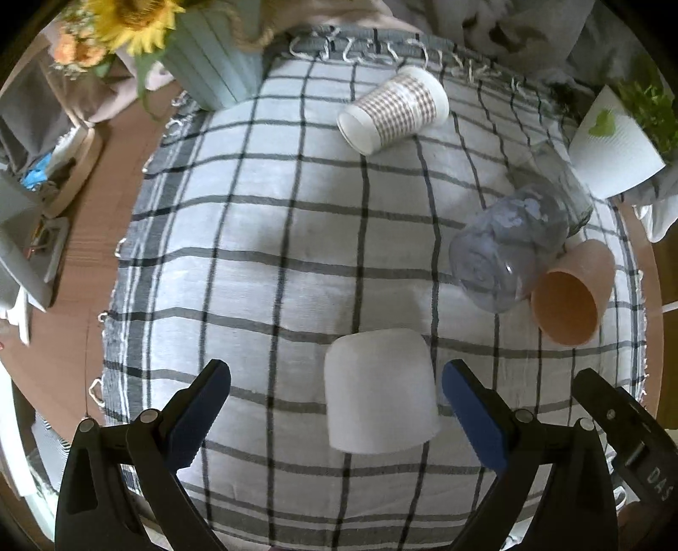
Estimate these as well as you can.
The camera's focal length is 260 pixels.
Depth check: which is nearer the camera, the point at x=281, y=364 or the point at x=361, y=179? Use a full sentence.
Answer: When the point at x=281, y=364 and the point at x=361, y=179 are compared by distance to the camera, the closer is the point at x=281, y=364.
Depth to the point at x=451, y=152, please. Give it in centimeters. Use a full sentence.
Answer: The camera is separated from the point at x=451, y=152 by 23.2cm.
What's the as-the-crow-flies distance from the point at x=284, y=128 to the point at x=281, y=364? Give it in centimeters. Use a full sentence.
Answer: Going straight from the point at x=284, y=128 to the point at x=281, y=364 covers 23.6cm.
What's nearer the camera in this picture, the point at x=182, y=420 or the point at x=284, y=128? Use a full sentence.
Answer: Between the point at x=182, y=420 and the point at x=284, y=128, the lens is nearest to the point at x=182, y=420.
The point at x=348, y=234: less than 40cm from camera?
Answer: Yep
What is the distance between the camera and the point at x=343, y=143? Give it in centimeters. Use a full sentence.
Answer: From the lens, the point at x=343, y=143 is about 23.3cm away.
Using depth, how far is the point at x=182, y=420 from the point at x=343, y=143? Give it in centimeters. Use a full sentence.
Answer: A straight line from the point at x=182, y=420 to the point at x=343, y=143 would be 25.7cm long.
